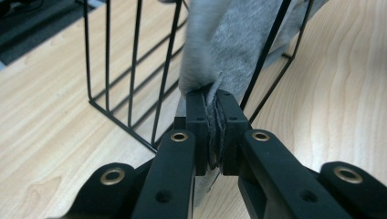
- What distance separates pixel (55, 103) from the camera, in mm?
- 225 mm
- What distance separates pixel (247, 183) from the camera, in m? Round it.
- 0.07 m
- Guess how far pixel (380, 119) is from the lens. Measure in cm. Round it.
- 20 cm
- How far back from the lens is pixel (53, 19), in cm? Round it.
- 142 cm
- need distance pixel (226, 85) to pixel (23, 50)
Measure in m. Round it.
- 1.60 m
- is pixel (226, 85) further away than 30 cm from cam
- no
